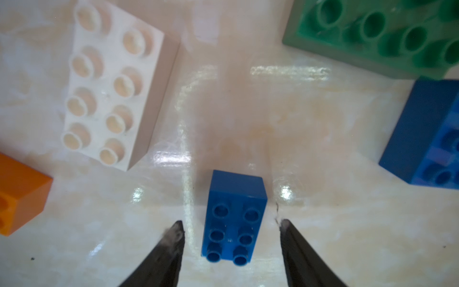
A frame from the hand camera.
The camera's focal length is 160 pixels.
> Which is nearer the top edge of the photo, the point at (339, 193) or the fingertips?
The point at (339, 193)
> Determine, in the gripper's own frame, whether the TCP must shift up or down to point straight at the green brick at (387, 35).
Up
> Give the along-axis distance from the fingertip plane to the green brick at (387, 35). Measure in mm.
11 millimeters
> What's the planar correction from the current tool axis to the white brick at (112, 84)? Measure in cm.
Left: 4.9 centimeters, then up: 7.8 centimeters
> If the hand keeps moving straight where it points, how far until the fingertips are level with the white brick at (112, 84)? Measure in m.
0.006 meters
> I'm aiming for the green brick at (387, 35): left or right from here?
Right
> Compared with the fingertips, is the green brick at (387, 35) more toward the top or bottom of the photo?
Top
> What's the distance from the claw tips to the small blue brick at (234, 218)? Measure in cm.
1.8 centimeters
